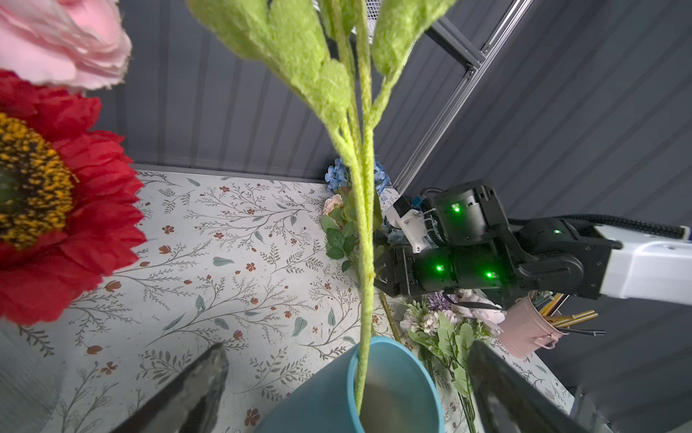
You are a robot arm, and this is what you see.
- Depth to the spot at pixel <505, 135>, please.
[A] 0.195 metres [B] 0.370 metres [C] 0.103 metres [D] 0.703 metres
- [D]
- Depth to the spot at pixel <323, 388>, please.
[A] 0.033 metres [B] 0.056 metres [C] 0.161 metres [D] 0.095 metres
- [C]
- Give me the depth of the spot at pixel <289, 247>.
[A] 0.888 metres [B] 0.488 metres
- [B]
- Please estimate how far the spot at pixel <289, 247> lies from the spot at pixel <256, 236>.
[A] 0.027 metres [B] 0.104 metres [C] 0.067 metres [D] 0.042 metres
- [C]
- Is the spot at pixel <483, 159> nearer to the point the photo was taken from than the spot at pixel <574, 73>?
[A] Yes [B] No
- [B]
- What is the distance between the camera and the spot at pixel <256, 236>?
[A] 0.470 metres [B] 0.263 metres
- [A]
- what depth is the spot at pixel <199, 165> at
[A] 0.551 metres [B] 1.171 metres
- [A]
